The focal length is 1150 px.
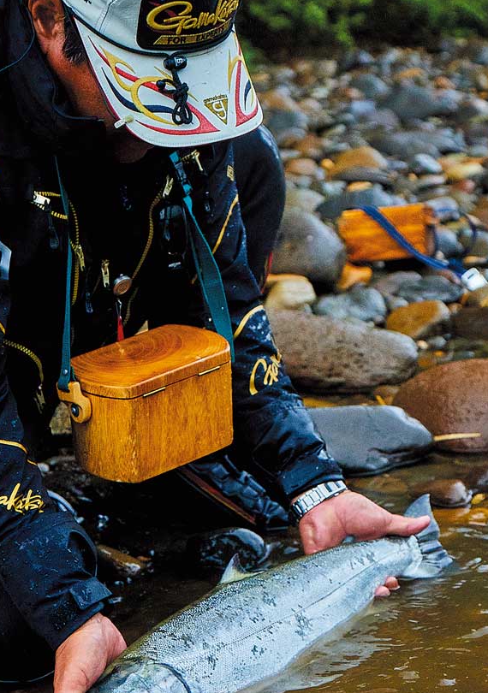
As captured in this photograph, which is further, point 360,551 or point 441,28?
point 441,28

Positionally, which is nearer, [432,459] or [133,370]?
[133,370]

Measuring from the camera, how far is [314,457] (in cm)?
384

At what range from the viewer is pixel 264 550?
4244 mm

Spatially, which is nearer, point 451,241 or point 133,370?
point 133,370

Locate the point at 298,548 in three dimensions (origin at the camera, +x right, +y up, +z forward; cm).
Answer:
(20, -75, 427)

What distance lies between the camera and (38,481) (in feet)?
10.7

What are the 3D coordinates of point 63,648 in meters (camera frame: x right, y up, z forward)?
(-0.48, -0.80, 3.03)

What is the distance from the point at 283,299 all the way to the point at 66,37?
13.1ft

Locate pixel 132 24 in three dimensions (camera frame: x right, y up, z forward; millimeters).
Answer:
(-292, 844, 2983)

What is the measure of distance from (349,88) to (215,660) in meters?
11.5

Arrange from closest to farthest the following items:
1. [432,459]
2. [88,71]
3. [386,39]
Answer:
[88,71], [432,459], [386,39]

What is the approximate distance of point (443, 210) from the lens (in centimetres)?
853

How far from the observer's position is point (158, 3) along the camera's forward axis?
117 inches

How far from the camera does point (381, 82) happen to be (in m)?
13.9

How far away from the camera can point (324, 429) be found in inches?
193

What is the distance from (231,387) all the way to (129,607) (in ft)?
2.68

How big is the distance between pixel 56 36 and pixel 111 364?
1052 mm

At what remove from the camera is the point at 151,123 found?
3051mm

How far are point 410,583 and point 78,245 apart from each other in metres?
1.59

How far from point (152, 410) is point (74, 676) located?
88 centimetres

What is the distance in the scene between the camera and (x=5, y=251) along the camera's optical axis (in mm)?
3349

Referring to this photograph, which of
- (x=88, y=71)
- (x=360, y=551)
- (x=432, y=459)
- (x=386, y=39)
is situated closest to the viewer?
(x=88, y=71)
